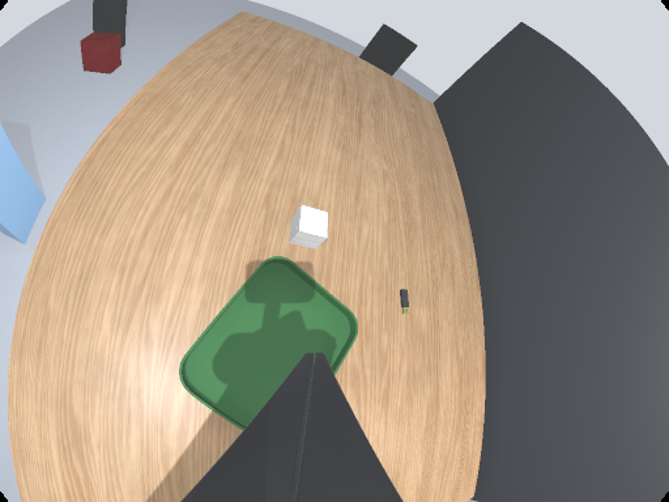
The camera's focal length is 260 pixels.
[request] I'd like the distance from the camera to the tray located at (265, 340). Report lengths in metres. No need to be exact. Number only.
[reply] 0.32
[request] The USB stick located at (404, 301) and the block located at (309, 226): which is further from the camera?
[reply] USB stick
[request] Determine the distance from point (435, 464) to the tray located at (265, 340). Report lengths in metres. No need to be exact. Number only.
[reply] 0.42
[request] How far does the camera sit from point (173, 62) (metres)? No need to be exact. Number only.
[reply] 0.40
